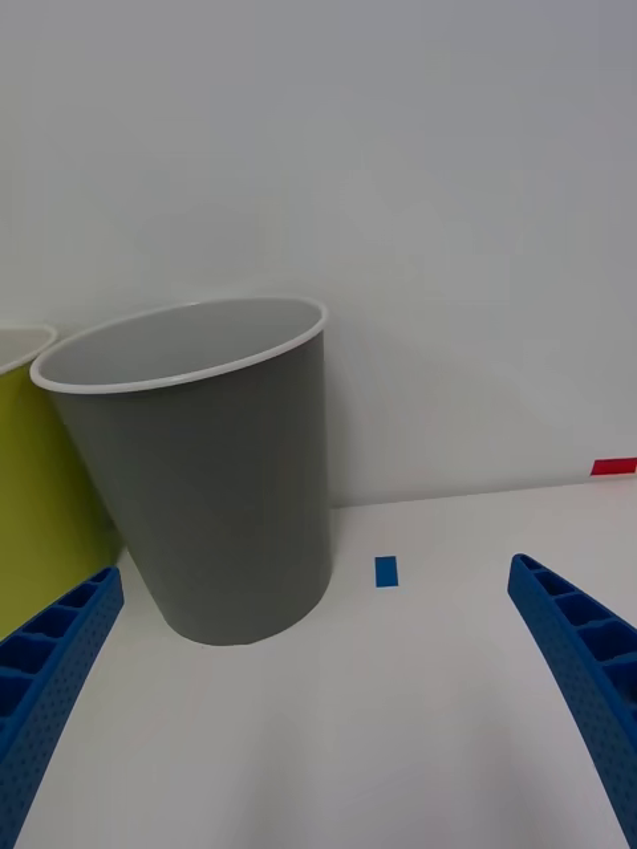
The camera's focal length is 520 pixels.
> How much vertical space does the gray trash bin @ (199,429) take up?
It stands 22.9 centimetres high.
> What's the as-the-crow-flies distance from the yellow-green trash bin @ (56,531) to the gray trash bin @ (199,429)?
That's roughly 20.4 centimetres.
